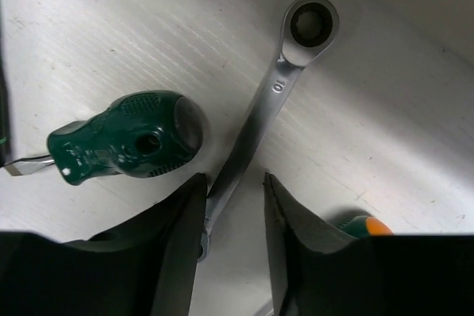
With image x growing to the right, if the target is the fat green screwdriver located at 148,134 and the gripper is at the silver wrench located at 310,28, is the error (target x minus gripper x) positive or negative? Format: JSON
=> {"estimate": "negative"}
Which direction, left or right, would the fat green screwdriver located at 148,134 need to go to end up on the other side of the silver wrench located at 310,28 as seen by the camera? Format: JSON
=> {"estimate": "right"}
A scan reads the image's pixels row by row starting from the bottom. Which does it reach first, the silver wrench located at 310,28 or the fat green screwdriver located at 148,134? Format: JSON
=> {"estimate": "the fat green screwdriver"}
